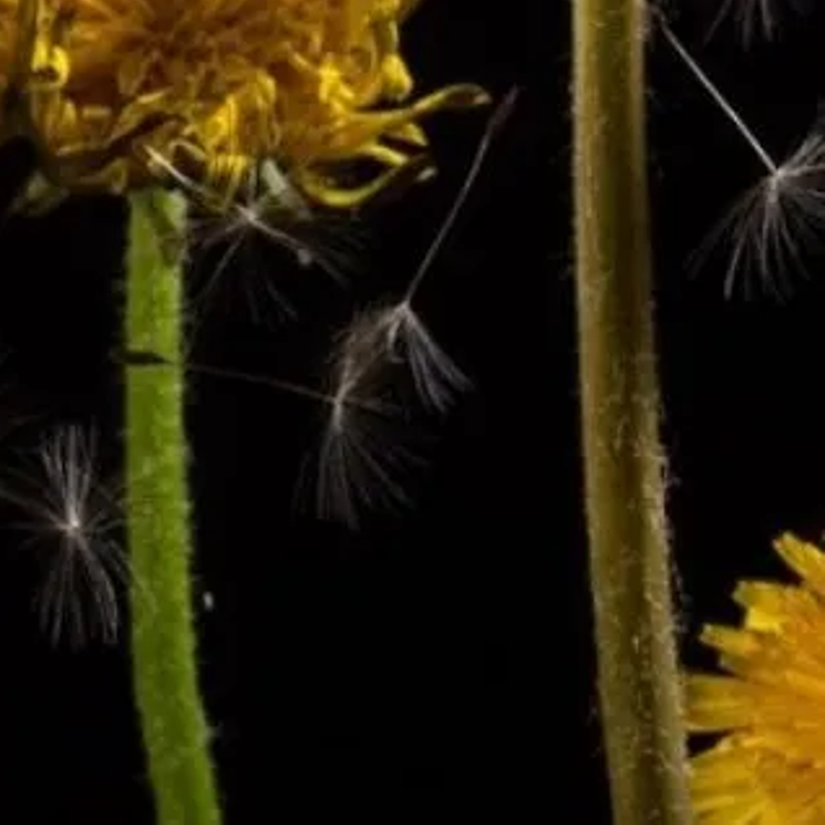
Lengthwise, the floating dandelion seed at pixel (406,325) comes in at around 16 millimetres.
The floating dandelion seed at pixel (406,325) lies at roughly 345 millimetres from the camera.
